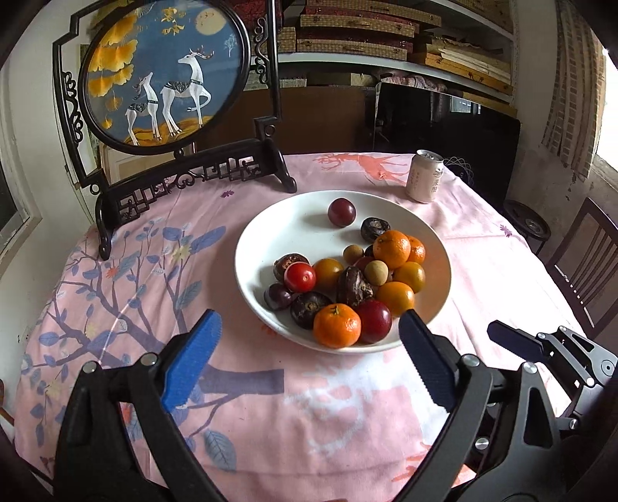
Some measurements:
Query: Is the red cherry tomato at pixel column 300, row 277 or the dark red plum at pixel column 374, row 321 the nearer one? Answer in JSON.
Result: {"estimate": "dark red plum"}
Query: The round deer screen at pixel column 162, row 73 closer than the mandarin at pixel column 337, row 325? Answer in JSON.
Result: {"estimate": false}
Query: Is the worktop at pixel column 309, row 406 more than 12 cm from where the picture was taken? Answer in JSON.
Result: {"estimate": true}
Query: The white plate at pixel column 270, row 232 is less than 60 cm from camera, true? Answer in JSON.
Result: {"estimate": true}
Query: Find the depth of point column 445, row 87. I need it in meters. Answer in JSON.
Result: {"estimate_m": 0.961}
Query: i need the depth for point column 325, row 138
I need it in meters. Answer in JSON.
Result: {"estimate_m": 1.043}
